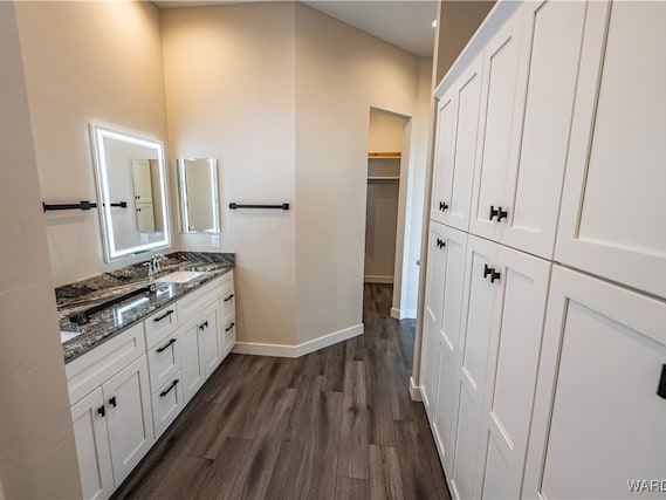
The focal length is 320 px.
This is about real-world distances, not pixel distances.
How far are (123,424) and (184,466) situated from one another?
17.6 inches

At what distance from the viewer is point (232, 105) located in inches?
106

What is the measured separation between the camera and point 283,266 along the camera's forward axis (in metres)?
2.86

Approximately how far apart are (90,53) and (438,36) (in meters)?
2.24

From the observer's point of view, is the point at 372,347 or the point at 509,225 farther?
the point at 372,347

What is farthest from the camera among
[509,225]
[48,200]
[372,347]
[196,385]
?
[372,347]

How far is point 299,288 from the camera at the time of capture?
2920 millimetres

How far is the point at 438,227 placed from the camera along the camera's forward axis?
2034 millimetres

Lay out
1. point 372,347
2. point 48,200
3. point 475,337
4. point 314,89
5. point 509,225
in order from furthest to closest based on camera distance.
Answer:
point 372,347 > point 314,89 > point 48,200 > point 475,337 > point 509,225

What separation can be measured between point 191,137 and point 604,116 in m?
2.87

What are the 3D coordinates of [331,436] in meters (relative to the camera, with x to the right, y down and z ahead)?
(-0.01, 1.20, 2.06)

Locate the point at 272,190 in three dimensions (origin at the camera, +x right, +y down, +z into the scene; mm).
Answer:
(-539, -523, 2760)

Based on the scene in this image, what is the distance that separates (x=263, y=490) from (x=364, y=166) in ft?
8.92

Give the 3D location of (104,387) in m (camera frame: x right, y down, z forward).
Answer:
(-1.07, 0.64, 1.43)

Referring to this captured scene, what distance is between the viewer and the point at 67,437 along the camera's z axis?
1.83ft

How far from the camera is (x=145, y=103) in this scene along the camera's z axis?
248cm

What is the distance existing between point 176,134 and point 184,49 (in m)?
0.70

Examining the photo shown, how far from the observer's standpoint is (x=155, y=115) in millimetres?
2602

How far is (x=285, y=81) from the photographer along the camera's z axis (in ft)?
8.62

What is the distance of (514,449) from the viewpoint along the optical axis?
1016 millimetres

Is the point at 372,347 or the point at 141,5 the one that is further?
the point at 372,347

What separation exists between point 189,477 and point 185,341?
0.79 meters

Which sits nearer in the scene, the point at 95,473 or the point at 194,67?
the point at 95,473
